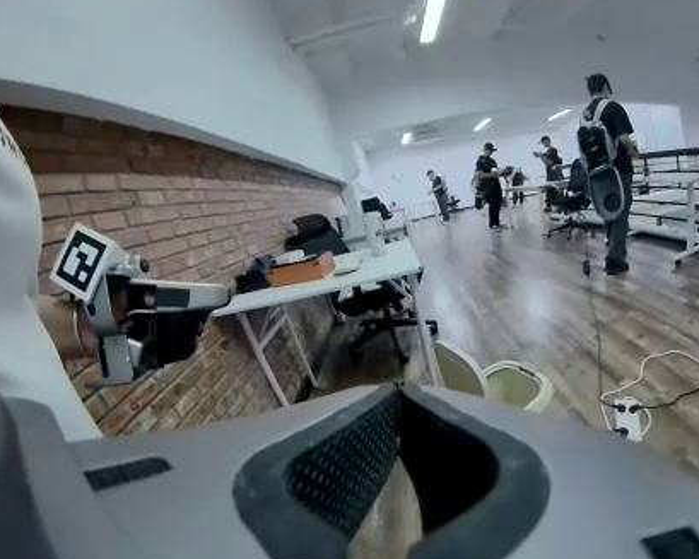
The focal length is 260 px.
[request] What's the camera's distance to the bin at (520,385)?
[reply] I'd estimate 0.69 m.
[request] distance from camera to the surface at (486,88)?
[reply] Roughly 3.09 m.
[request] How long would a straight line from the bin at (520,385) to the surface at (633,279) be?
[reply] Roughly 1.83 m.
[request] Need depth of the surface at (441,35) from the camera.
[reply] Looks like 2.66 m.
